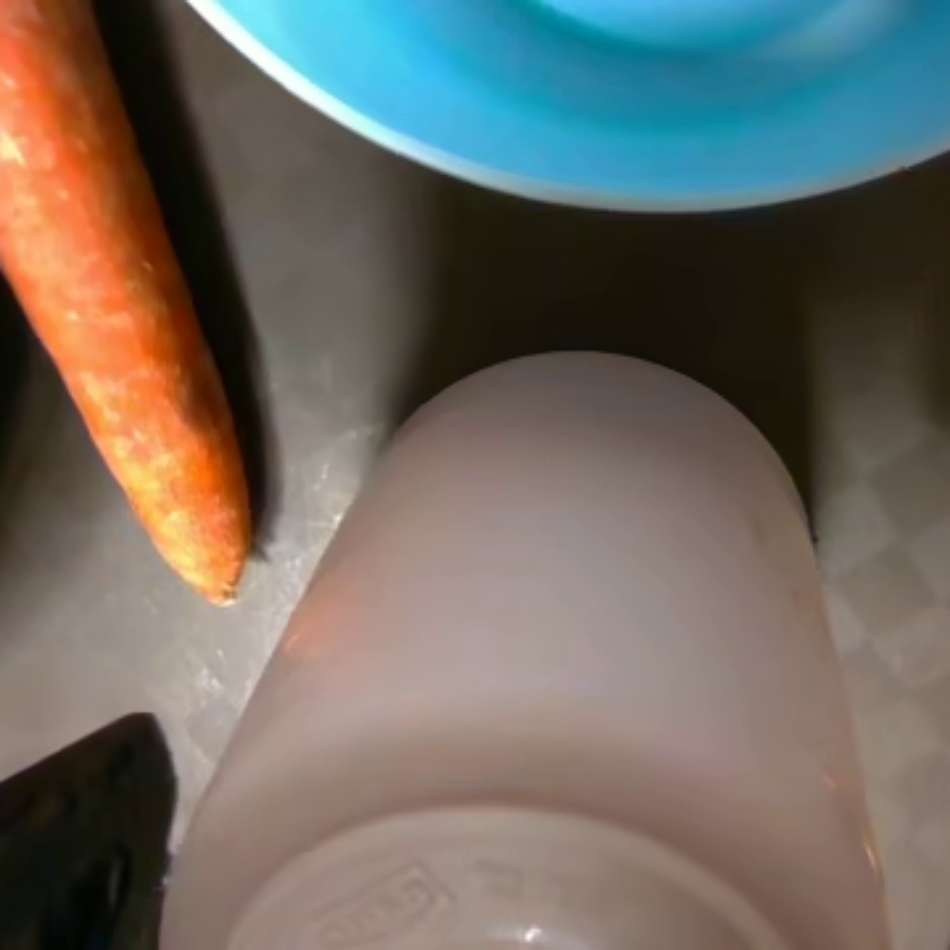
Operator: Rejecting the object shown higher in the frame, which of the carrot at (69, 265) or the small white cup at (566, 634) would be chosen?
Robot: the small white cup
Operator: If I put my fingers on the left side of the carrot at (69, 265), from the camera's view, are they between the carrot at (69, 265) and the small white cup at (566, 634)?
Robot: no
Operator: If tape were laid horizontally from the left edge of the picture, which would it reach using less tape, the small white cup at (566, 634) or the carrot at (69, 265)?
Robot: the carrot
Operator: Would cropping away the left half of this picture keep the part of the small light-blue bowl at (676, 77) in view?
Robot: yes
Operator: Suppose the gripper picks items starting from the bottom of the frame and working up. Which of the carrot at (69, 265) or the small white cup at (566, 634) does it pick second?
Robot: the carrot
